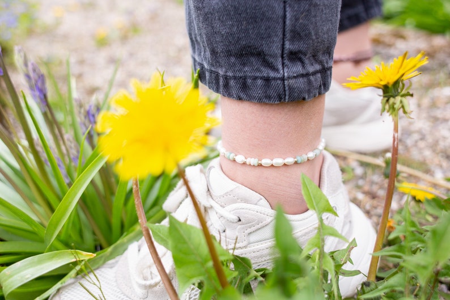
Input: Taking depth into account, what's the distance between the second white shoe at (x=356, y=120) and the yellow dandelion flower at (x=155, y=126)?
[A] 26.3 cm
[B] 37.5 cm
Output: B
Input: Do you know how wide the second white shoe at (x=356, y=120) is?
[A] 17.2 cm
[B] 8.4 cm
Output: B
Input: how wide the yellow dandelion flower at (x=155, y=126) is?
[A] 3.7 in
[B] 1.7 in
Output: B
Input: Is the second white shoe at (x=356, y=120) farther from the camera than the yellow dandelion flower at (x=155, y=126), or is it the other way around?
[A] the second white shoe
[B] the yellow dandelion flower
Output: A
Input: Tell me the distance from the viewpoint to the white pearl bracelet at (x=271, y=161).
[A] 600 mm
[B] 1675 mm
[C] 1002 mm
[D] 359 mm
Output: D
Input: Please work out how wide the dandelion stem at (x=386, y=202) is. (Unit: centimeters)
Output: 0.4 cm
